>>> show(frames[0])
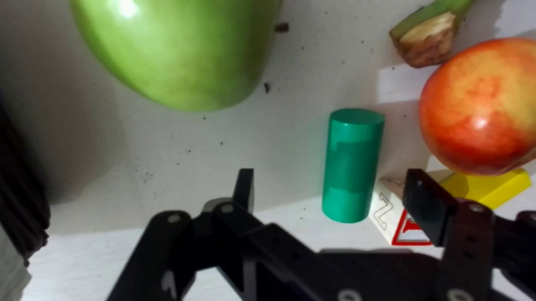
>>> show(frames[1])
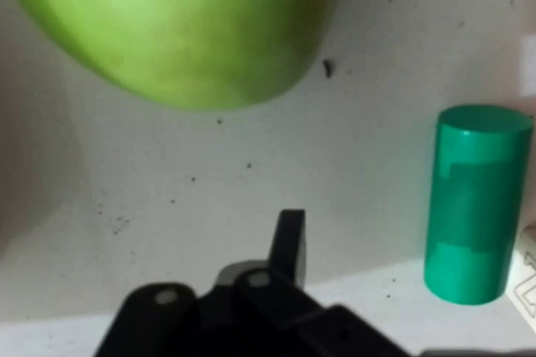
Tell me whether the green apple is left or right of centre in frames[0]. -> left
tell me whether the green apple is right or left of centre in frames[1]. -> left
